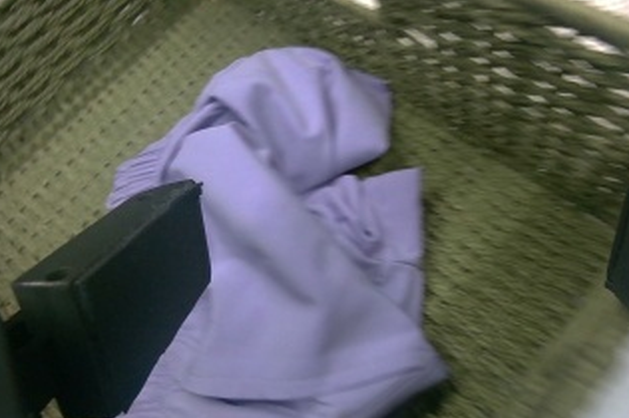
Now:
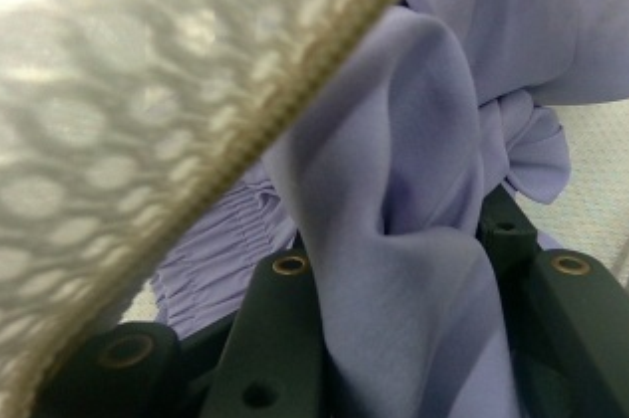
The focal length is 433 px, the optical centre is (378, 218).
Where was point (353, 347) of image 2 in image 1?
out of view
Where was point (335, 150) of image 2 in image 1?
out of view
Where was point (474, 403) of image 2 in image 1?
out of view
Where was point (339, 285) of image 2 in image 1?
out of view
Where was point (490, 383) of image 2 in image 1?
out of view
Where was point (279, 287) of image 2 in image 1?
on the gripper
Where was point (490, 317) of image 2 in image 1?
out of view
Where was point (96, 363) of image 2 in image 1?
out of view
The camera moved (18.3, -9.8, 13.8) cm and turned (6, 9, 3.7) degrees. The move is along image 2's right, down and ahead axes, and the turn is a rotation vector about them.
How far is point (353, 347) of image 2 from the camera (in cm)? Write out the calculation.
Same point in image 1: out of view, so can't triangulate
Estimated depth ≈ 6.0 cm
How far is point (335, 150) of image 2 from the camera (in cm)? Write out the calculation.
Same point in image 1: out of view, so can't triangulate
Estimated depth ≈ 6.5 cm
